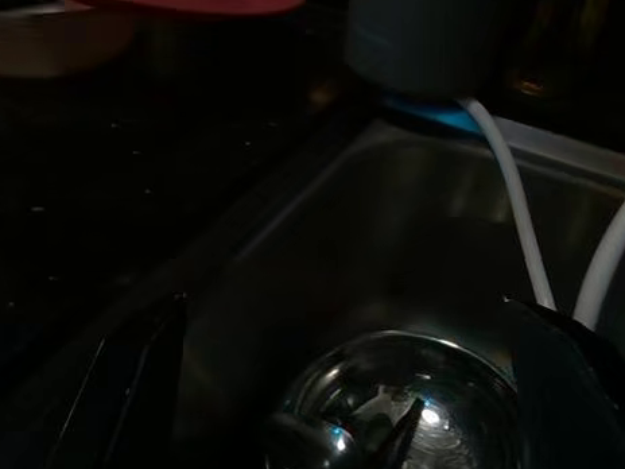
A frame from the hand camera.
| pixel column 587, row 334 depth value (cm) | 8.6 |
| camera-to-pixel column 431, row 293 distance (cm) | 47.0 |
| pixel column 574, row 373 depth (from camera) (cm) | 8.1 |
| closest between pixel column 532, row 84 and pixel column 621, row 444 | pixel column 621, row 444 |
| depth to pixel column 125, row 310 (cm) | 21.8 |
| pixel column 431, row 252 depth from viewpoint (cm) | 44.7 |
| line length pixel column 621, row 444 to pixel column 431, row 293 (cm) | 40.6 |
